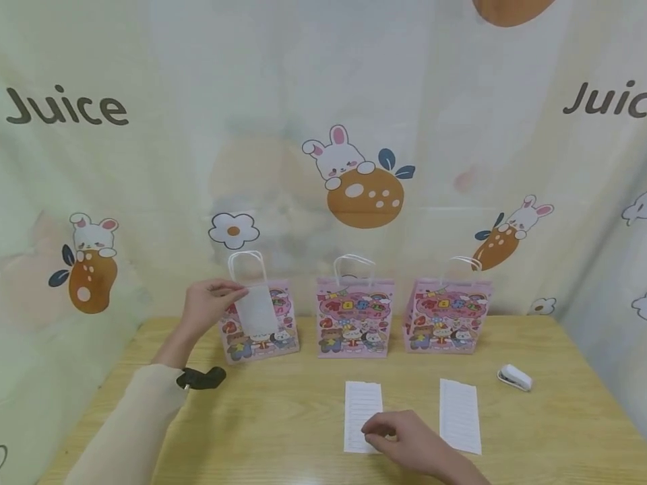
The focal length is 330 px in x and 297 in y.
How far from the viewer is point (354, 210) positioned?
1.938ft

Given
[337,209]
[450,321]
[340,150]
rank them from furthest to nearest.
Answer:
[450,321] → [337,209] → [340,150]

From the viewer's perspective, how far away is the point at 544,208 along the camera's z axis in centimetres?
64.9

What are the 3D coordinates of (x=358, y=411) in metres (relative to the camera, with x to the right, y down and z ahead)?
(0.066, 0.350, 0.611)

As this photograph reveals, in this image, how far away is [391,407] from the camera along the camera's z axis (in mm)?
620

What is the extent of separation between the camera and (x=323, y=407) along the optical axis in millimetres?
631

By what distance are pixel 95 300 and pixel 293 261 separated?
37.0 cm

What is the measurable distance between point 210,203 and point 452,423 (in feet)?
2.002

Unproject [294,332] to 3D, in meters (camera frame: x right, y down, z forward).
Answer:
(-0.060, 0.211, 0.708)

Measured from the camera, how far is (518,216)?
2.152ft

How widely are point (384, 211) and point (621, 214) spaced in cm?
52.2

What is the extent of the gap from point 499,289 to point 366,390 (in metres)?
0.420

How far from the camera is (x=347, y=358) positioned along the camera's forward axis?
0.725 m

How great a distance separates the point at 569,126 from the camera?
541 mm

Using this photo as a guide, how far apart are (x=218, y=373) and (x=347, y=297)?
0.258 meters

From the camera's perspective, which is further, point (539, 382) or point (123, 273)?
point (123, 273)

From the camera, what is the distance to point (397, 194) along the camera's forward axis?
564mm

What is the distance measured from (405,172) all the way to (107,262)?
0.605 m

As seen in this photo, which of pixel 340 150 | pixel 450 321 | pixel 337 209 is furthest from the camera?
pixel 450 321

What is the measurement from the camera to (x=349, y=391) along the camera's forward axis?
0.650 m

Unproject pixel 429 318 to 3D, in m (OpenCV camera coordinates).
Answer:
(0.219, 0.175, 0.669)

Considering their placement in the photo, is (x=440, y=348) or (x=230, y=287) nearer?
(x=230, y=287)

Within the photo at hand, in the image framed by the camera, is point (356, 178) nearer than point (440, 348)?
Yes
